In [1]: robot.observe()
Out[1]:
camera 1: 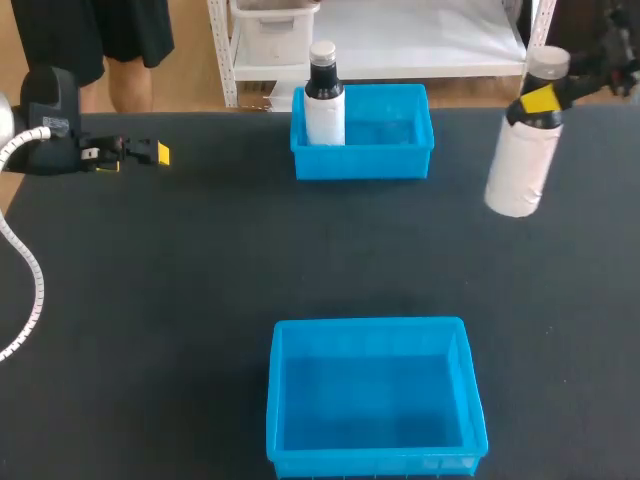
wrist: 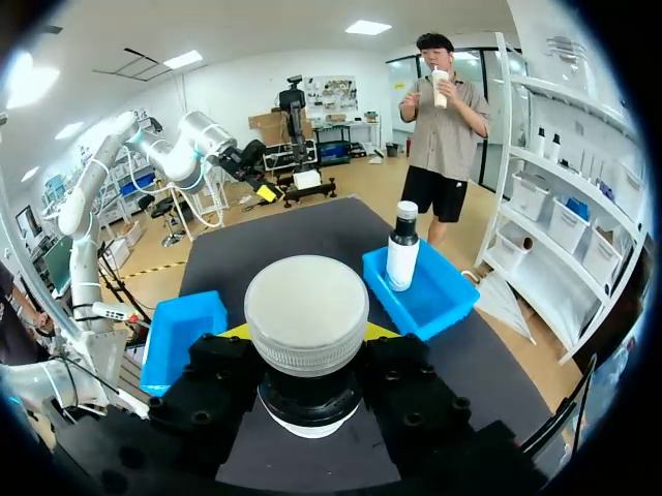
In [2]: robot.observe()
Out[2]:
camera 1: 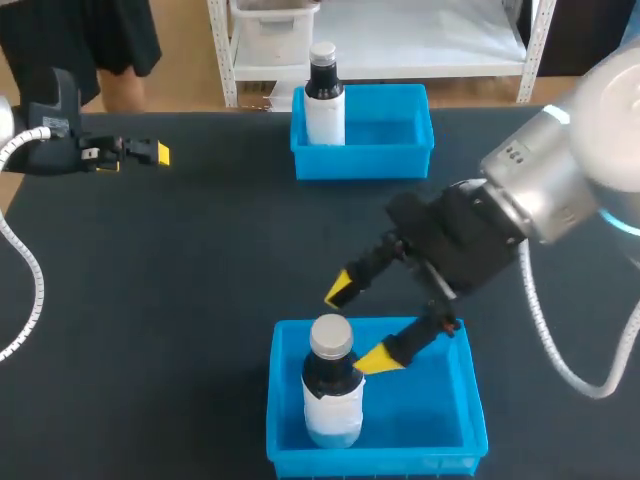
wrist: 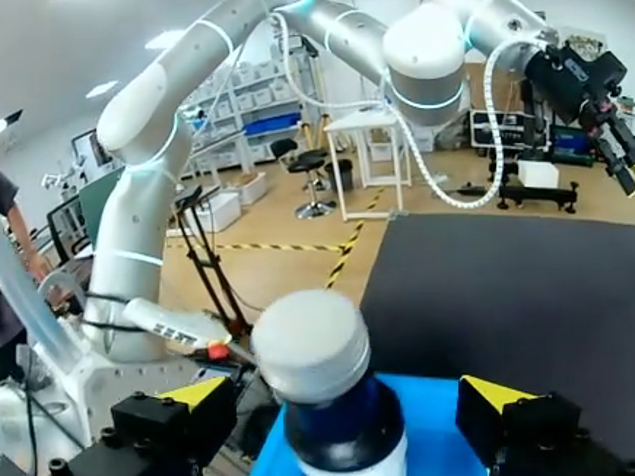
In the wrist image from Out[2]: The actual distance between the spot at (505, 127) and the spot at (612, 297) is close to 11ft.
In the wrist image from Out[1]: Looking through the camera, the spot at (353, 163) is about 13ft away.
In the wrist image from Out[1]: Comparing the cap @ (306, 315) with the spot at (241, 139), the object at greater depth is the spot at (241, 139).
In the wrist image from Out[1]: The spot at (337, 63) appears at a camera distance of 11ft.
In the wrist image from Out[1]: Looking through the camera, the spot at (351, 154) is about 14ft away.
